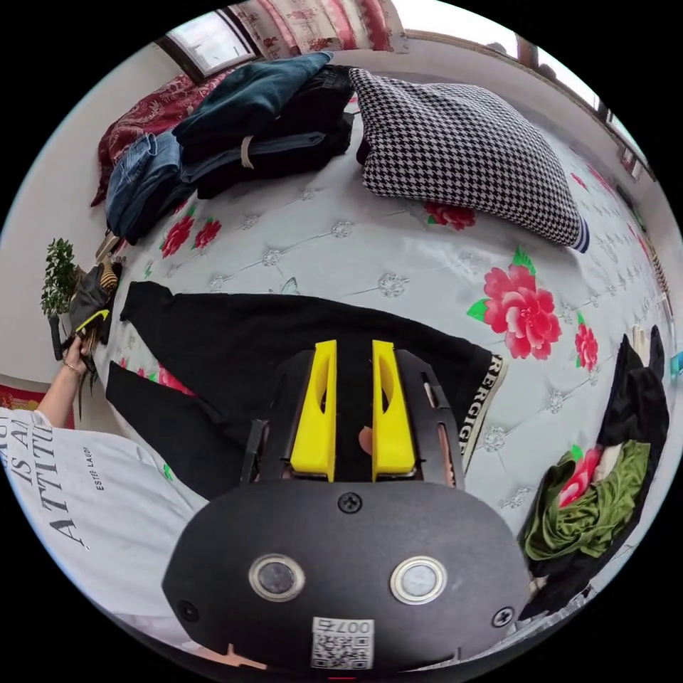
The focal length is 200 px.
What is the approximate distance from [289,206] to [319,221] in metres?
0.08

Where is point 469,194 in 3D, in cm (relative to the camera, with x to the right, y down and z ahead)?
(17.7, -21.0, 19.1)

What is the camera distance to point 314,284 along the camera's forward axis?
265mm

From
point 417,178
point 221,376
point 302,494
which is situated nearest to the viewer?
point 302,494

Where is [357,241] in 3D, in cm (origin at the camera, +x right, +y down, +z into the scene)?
(2.3, -15.2, 26.4)

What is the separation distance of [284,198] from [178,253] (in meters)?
0.30

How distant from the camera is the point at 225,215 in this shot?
0.34 metres

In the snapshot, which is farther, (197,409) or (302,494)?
(197,409)

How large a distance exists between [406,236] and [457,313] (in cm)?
13.0

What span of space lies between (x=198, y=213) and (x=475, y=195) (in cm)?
62.2

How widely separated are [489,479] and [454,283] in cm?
26.2

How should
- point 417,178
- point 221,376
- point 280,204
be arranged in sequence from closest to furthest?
point 417,178 < point 221,376 < point 280,204

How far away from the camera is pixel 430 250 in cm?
24.2

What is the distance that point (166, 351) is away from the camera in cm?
29.4

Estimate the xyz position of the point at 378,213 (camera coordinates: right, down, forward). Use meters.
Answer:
(0.057, -0.209, 0.267)

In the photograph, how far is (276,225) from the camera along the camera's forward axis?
30.1 centimetres

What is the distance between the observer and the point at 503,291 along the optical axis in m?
0.21

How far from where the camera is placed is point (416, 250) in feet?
0.81

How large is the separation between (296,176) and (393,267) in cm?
30.8

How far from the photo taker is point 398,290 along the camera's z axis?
0.24 meters

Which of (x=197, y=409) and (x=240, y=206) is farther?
(x=240, y=206)

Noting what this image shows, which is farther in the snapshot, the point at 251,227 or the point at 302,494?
the point at 251,227

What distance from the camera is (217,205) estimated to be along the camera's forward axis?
0.36 metres
